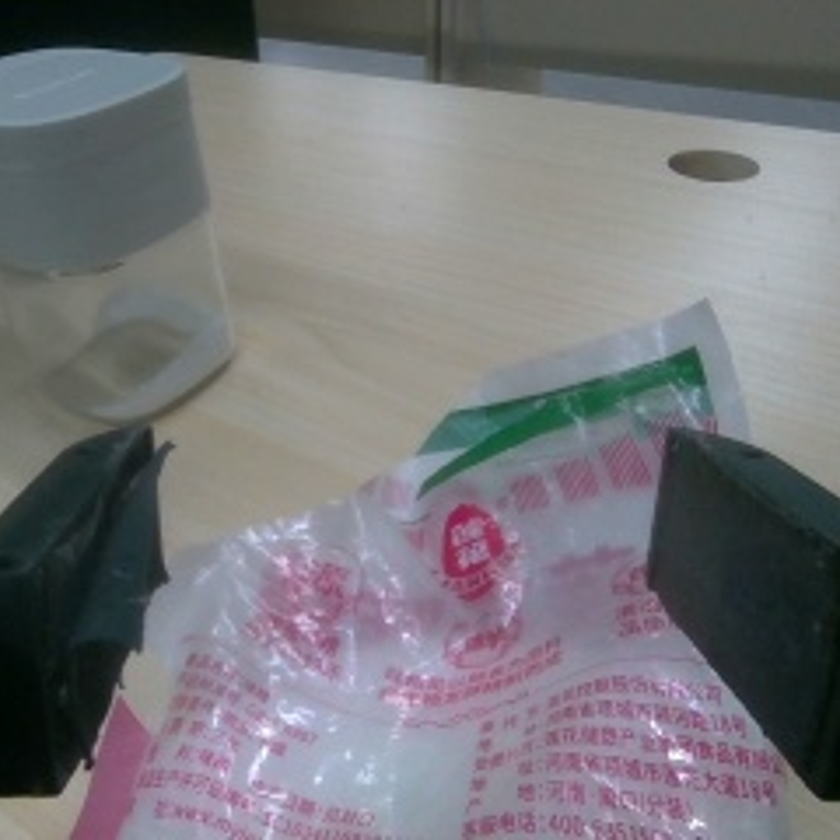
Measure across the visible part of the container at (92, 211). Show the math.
True span ≈ 13.5 cm
Opposite edges: (34, 53), (186, 396)
Span in pixels = √((186 − 34)² + (396 − 53)²) = 375 px
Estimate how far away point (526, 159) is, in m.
0.465
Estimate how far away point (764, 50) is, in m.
1.427
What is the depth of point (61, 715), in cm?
7.1
